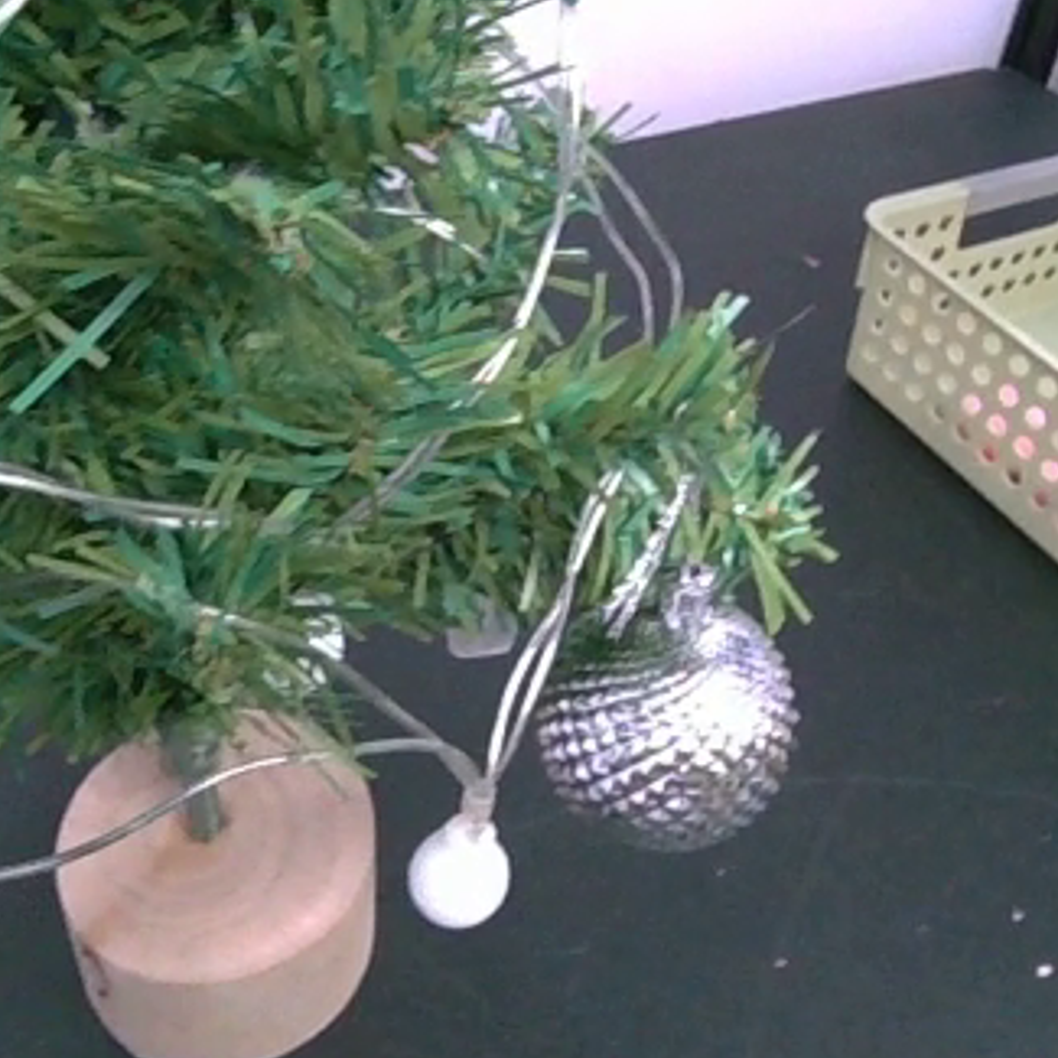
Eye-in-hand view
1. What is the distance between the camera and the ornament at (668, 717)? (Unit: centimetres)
22
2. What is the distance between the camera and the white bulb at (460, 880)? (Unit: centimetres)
20
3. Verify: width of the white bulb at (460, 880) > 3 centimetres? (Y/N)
N
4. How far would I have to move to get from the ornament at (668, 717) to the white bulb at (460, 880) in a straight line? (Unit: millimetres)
44
